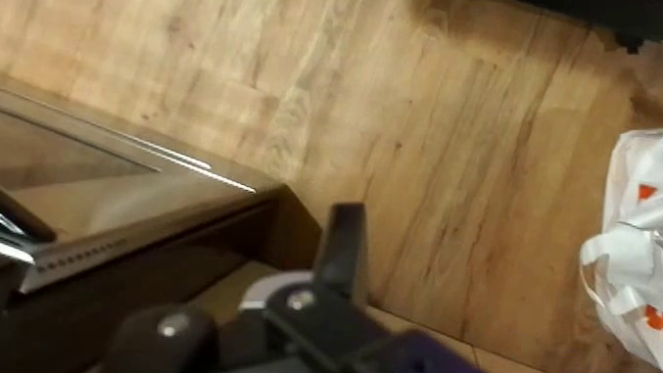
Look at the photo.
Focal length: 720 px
Point x=171, y=73 has a depth from the camera of 1.34 metres.
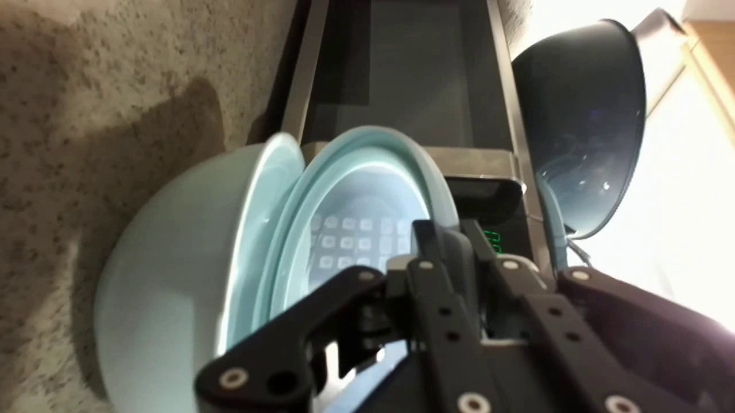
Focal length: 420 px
Point x=76, y=234 has a depth from the camera of 0.18 metres.
